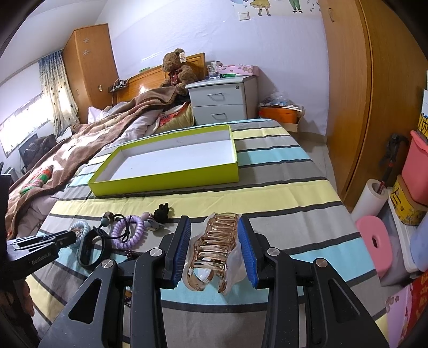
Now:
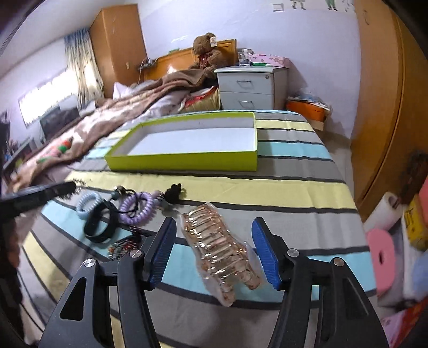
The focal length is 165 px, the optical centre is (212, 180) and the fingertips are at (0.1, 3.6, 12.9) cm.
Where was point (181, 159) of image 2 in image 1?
[164, 179]
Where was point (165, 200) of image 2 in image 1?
[155, 221]
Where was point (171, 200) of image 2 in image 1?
[160, 220]
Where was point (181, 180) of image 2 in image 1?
[168, 200]
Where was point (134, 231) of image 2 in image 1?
[129, 255]
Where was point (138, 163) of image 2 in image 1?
[123, 187]
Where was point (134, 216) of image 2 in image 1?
[126, 240]
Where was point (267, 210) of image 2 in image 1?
[254, 216]
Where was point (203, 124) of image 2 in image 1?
[181, 141]
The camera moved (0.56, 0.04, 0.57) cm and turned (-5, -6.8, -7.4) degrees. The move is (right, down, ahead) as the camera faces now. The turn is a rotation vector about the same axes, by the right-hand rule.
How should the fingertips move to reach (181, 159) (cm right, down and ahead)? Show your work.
In image 1: (164, 179)
Lens distortion: small
With the camera's turn undone = (164, 179) rotated by (5, 6.8, 7.4) degrees = (186, 160)
Disparity in x = 186 - 181 = 5 px, too small to triangulate
Depth by eye ~ 23.2 cm
Right of the camera ~ -4.5 cm
Down from the camera ~ -2.9 cm
From the fingertips = (right, down, depth) - fingertips = (-4.5, -2.9, 23.2) - (0.1, 3.6, 12.9) = (-4.6, -6.5, 10.3) cm
Between the fingers? no
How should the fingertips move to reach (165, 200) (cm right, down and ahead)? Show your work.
In image 1: (155, 221)
Lens distortion: small
With the camera's turn undone = (155, 221) rotated by (5, 6.8, 7.4) degrees = (173, 199)
Disparity in x = 173 - 165 = 8 px, too small to triangulate
Depth by eye ~ 18.7 cm
Right of the camera ~ -5.5 cm
Down from the camera ~ 2.4 cm
From the fingertips = (right, down, depth) - fingertips = (-5.5, 2.4, 18.7) - (0.1, 3.6, 12.9) = (-5.6, -1.2, 5.8) cm
Between the fingers? no
